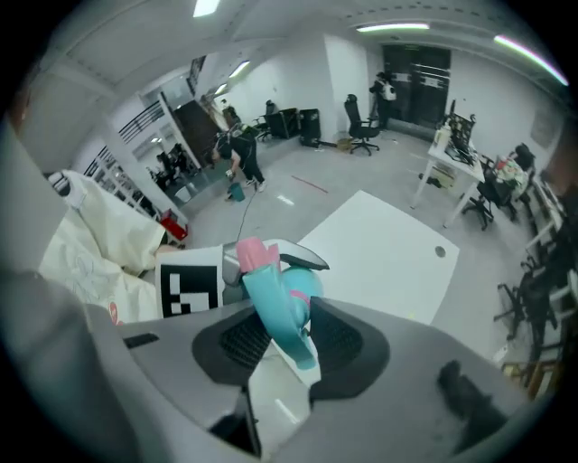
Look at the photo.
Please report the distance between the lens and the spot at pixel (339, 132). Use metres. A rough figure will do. The depth is 2.57 m.
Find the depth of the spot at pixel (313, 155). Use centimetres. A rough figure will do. Close to 286 cm.
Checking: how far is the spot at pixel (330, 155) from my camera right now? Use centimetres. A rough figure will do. 269 cm or so.
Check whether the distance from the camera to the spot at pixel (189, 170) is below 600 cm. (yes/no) Yes.
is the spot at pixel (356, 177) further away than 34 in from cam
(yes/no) Yes.
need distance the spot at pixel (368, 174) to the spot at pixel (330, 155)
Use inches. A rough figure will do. About 42 in, straight-line.
